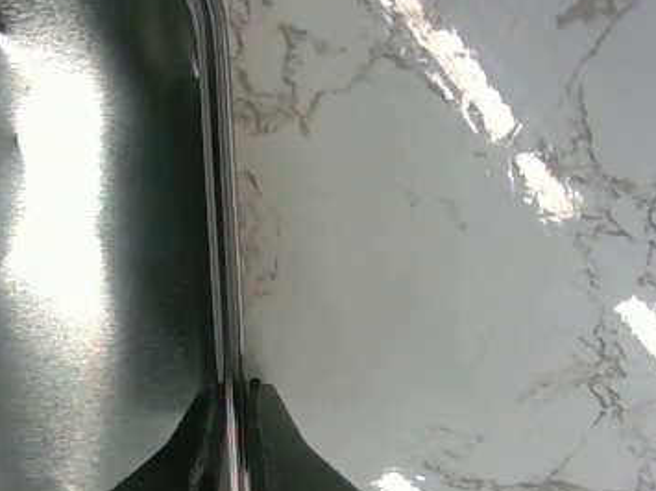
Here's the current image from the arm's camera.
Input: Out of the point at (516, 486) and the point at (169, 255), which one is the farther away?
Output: the point at (516, 486)
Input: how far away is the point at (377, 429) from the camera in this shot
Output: 15.7 cm
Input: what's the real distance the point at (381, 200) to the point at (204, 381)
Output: 5.2 cm
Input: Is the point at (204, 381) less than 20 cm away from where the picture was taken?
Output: yep
